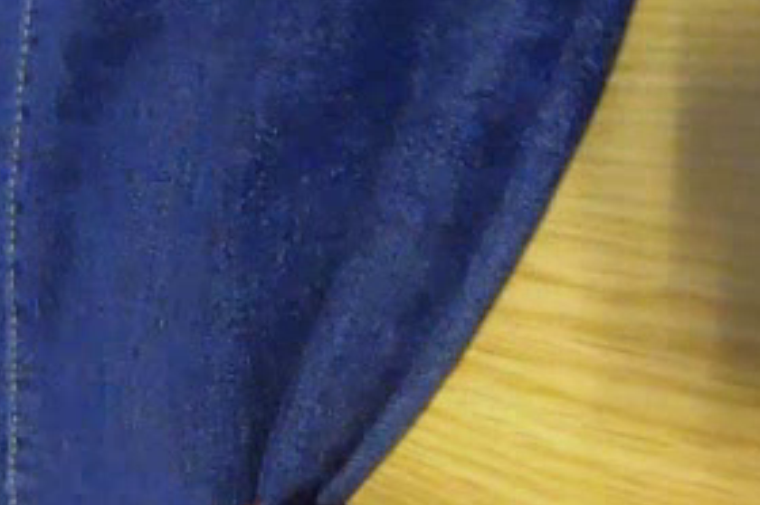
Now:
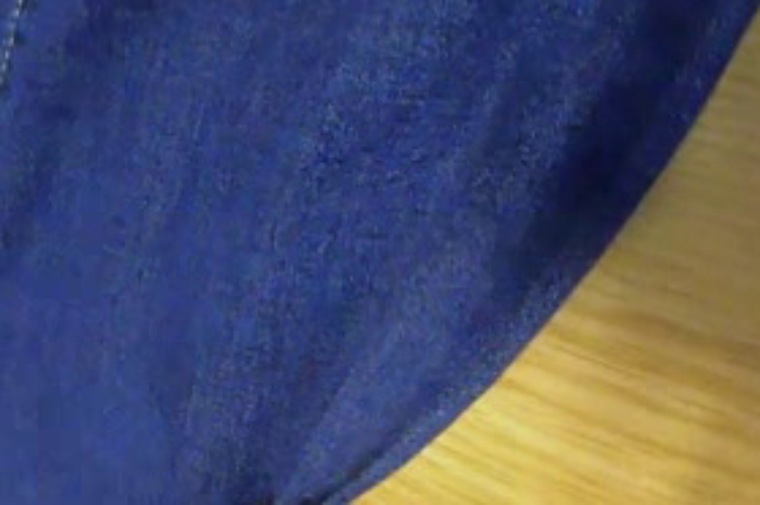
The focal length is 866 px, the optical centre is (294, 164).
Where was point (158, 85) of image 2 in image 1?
[155, 148]
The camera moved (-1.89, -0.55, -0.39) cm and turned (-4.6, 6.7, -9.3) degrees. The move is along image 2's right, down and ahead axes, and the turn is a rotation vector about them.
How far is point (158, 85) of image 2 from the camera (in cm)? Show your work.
Same point in image 1: (155, 148)
Lens distortion: too large to triangulate
Depth ≈ 17.3 cm
